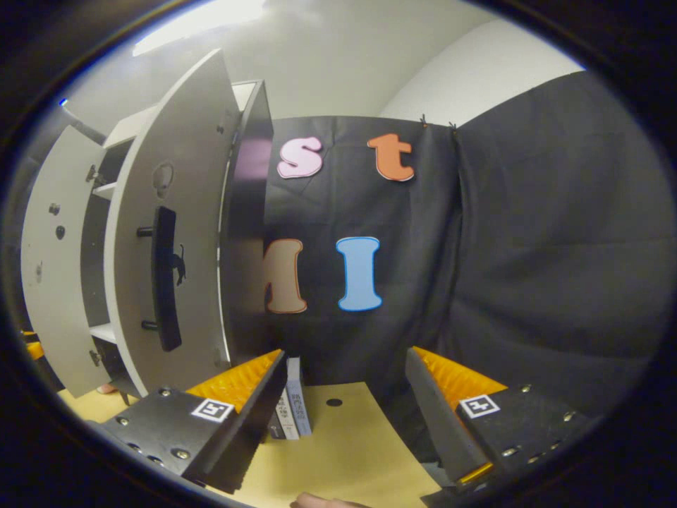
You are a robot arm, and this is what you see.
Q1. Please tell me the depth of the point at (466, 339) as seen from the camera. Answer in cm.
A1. The depth is 78.5cm.

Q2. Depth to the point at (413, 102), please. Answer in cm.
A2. Somewhere near 131.5cm.

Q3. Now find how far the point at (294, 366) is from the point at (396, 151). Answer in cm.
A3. I get 101.8cm.

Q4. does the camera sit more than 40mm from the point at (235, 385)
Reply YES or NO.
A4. YES

